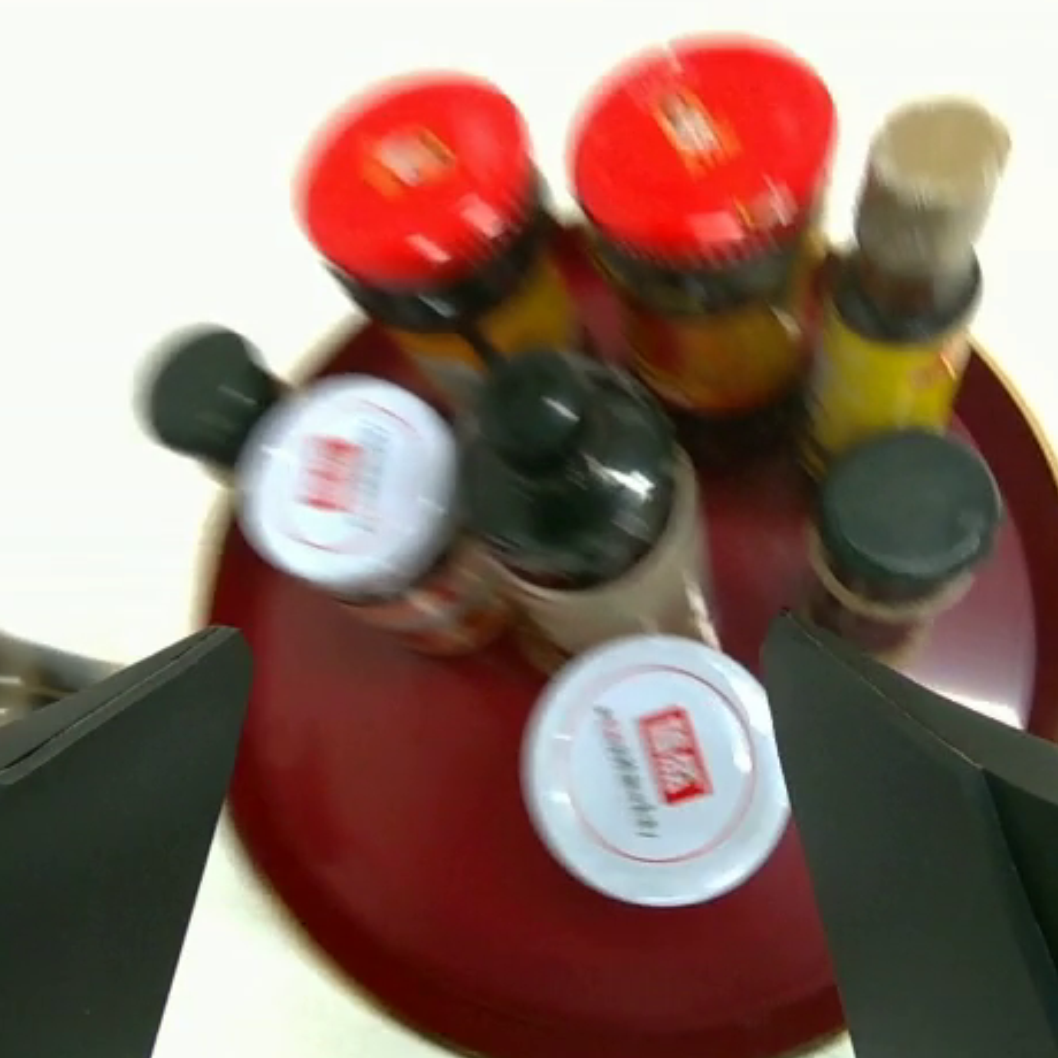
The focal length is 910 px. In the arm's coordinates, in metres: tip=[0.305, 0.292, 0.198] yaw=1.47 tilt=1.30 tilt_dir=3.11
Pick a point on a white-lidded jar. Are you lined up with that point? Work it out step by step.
White-lidded jar: pixel (654, 780)
Spot straight below the gripper: (591, 731)
Gap right in the picture ≈ 0.014 m
Gap up in the picture ≈ -0.012 m
Picture right, in the arm's axes = (cos(yaw), sin(yaw)) = (cos(1.47), sin(1.47)) = (0.101, 0.995)
Picture up, in the arm's axes = (-sin(yaw), cos(yaw)) = (-0.995, 0.101)
Move = gap right × picture right + gap up × picture up = 0.014 × (0.101, 0.995) + (-0.012) × (-0.995, 0.101) = (0.013, 0.013) m
Goal = tip + move = (0.305, 0.292) + (0.013, 0.013) = (0.318, 0.305) m
Distance to move = √(0.013² + 0.013²) = 0.018 m
Lined up (within 0.02 m)? 0.018 < 0.02, so yes
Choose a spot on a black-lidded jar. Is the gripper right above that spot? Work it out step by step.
Black-lidded jar: pixel (909, 511)
Spot straight below the gripper: (591, 731)
Gap right in the picture ≈ 0.078 m
Gap up in the picture ≈ 0.044 m
Picture right, in the arm's axes = (cos(yaw), sin(yaw)) = (cos(1.47), sin(1.47)) = (0.101, 0.995)
Picture up, in the arm's axes = (-sin(yaw), cos(yaw)) = (-0.995, 0.101)
Move = gap right × picture right + gap up × picture up = 0.078 × (0.101, 0.995) + 0.044 × (-0.995, 0.101) = (-0.036, 0.082) m
Goal = tip + move = (0.305, 0.292) + (-0.036, 0.082) = (0.269, 0.374) m
Distance to move = √((-0.036)² + 0.082²) = 0.090 m
Lined up (within 0.02 m)? 0.090 ≥ 0.02, so no
